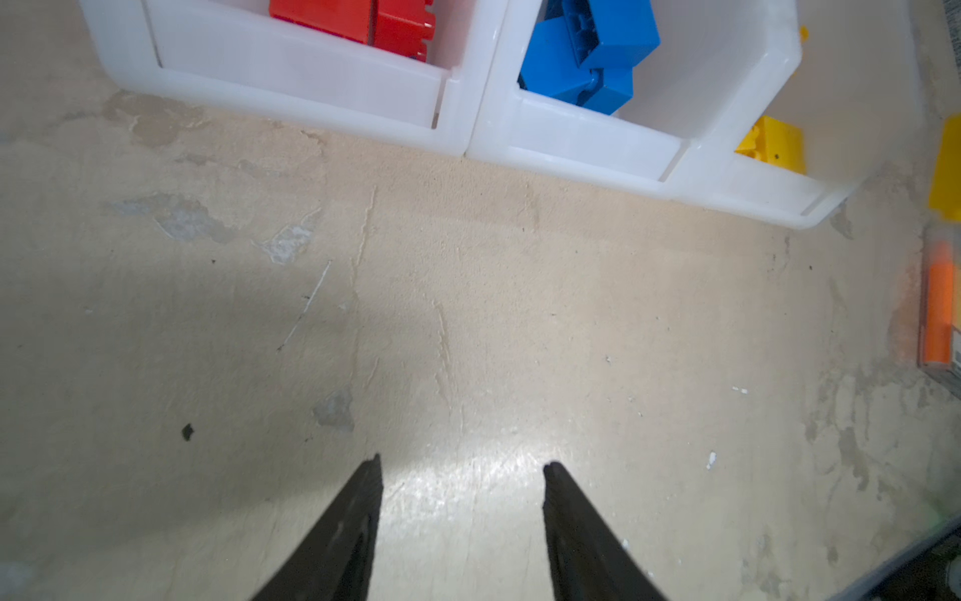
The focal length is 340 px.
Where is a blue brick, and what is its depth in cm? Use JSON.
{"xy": [612, 28], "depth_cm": 15.0}
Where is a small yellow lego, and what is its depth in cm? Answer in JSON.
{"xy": [772, 142], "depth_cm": 20.8}
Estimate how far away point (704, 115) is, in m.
0.16
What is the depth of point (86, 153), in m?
0.13
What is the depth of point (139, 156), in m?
0.13
